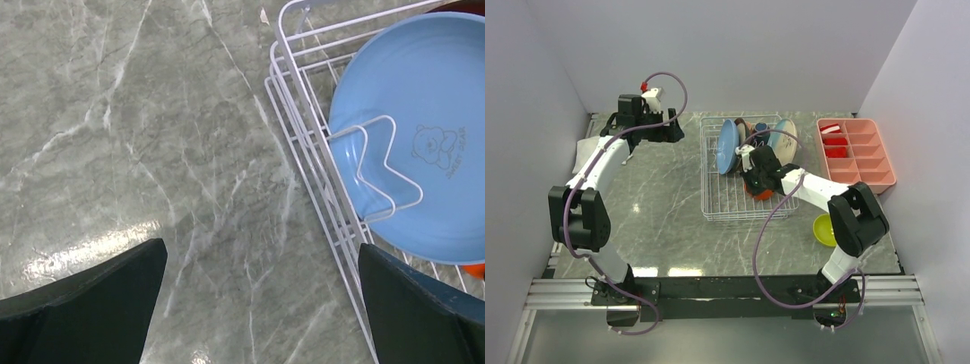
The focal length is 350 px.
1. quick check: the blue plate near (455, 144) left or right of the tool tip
Right, judging by the image.
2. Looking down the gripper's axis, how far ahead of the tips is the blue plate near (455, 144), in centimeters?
Estimated 13.9 cm.
